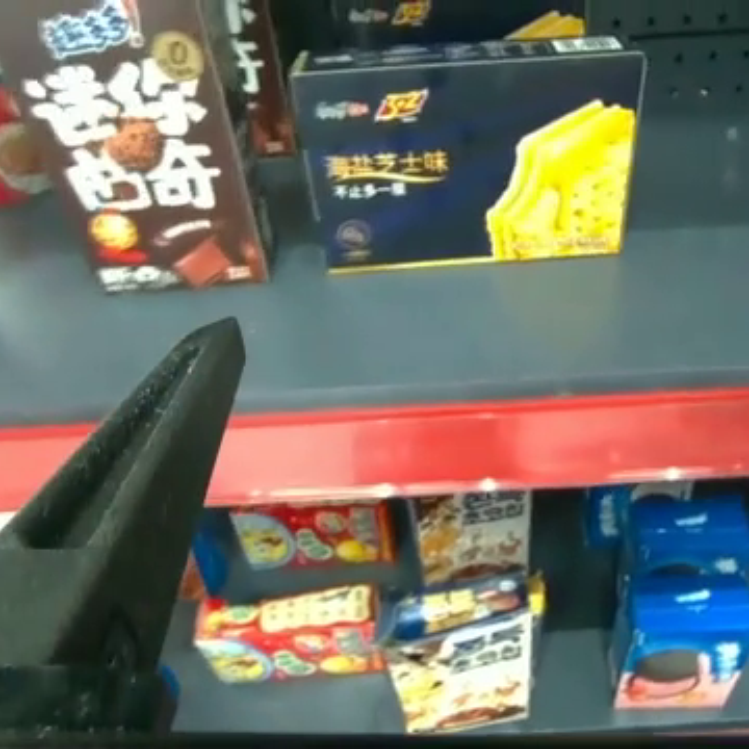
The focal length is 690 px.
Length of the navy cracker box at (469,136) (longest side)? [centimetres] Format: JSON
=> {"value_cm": 15.7}
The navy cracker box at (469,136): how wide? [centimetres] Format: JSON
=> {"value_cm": 10.3}
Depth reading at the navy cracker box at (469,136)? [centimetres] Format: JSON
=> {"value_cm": 31.9}
